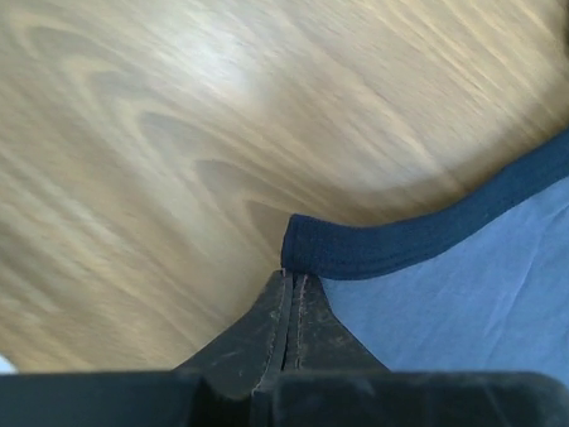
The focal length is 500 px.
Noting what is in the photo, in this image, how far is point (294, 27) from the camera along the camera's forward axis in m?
0.177

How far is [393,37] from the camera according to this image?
0.583 ft

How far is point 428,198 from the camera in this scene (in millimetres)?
189

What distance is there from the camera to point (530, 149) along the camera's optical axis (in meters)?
0.186

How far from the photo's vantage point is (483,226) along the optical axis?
0.185 meters

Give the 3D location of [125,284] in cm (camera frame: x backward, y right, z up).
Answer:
(-19.2, -6.1, -2.7)

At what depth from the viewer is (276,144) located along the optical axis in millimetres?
184

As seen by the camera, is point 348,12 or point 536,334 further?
point 536,334

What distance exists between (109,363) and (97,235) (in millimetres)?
52

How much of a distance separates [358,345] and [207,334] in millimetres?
119

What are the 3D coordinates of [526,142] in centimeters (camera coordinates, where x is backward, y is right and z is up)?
(-18.6, 9.4, 2.8)

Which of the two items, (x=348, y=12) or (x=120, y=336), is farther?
(x=120, y=336)

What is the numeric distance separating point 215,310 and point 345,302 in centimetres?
5.1

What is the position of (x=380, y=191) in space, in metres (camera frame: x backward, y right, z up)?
(-0.188, 0.037, 0.008)

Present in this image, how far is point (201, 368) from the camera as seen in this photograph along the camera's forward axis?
79 mm

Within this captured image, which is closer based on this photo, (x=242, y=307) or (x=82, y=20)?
(x=82, y=20)

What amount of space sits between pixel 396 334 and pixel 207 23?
136 millimetres

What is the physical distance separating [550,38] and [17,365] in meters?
0.240

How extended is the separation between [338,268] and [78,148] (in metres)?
0.102

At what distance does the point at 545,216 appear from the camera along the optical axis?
0.612 ft

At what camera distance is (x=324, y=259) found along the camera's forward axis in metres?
0.166
